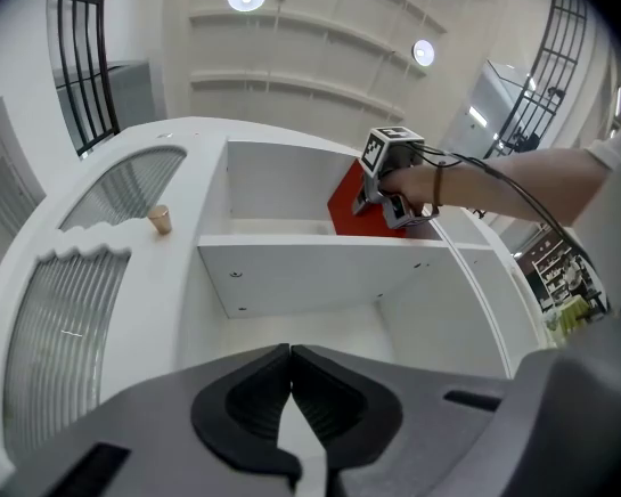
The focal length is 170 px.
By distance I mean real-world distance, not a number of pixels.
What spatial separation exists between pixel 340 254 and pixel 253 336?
25.6cm

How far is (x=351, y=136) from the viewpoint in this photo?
4.302m

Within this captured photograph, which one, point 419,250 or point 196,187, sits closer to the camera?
point 196,187

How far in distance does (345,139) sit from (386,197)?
5.081 meters

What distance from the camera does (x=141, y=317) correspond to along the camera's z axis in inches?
3.29

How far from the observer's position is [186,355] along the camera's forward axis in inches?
3.78

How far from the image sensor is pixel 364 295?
375 millimetres

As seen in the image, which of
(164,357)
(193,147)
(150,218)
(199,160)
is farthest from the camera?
(193,147)

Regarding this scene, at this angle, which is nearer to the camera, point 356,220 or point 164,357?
point 164,357

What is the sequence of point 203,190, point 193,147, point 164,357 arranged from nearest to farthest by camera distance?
point 164,357 → point 203,190 → point 193,147

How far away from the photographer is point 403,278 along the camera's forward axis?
345mm

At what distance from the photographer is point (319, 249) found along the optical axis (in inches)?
7.82

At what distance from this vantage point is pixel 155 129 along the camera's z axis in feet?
3.560

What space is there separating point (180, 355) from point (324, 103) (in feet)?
16.188

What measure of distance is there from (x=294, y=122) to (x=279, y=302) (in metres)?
4.689

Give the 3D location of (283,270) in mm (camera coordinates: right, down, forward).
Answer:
(-35, 28, 218)

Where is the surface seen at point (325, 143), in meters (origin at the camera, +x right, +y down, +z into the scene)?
(0.141, -0.912, 1.392)

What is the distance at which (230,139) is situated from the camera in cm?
34.5

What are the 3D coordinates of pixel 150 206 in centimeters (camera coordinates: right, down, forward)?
(-18.5, -5.3, 15.3)

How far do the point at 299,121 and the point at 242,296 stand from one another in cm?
472.8

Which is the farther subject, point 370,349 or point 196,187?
point 370,349

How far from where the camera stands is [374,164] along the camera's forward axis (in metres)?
0.258

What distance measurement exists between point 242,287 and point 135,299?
0.480ft
